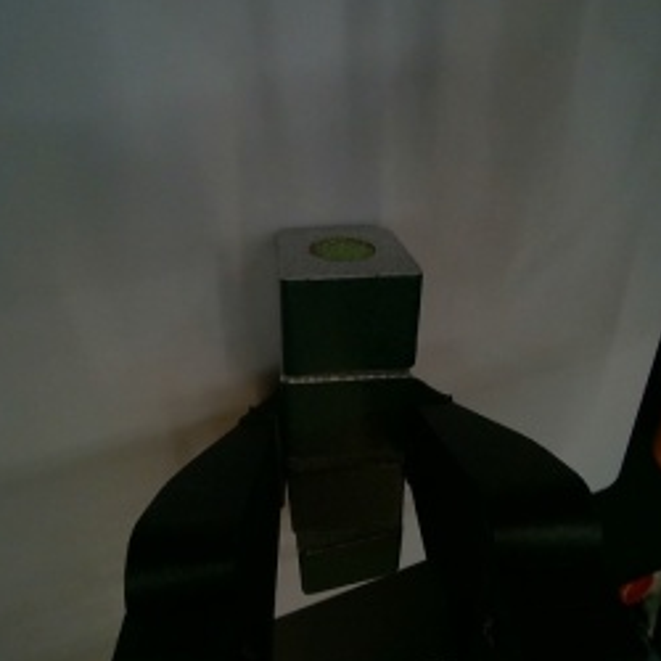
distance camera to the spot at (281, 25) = 9 centimeters
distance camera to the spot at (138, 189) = 10 centimeters
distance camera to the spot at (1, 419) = 11 centimeters
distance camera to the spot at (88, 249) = 10 centimeters
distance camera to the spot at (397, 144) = 10 centimeters
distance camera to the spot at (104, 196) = 10 centimeters
